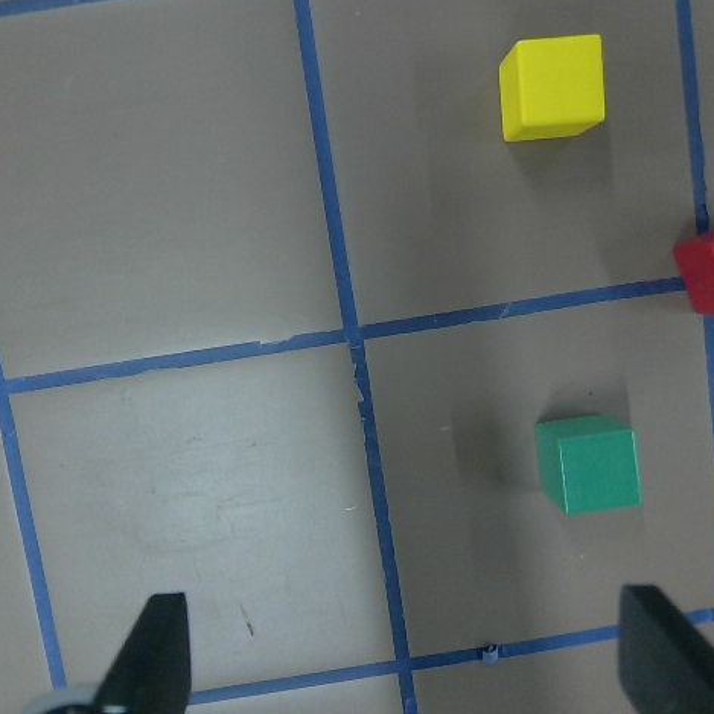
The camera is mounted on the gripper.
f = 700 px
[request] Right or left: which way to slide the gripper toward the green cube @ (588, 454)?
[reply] right
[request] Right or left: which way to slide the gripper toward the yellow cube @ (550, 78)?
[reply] right
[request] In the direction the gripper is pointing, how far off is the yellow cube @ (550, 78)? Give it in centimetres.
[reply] 27.3
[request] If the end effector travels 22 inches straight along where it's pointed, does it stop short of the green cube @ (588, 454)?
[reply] no
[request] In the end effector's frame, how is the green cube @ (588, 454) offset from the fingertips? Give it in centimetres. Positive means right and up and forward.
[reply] (14.1, -3.7, 27.8)
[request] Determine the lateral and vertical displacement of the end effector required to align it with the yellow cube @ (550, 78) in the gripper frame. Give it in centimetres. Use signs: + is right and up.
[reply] (10.9, 19.0)
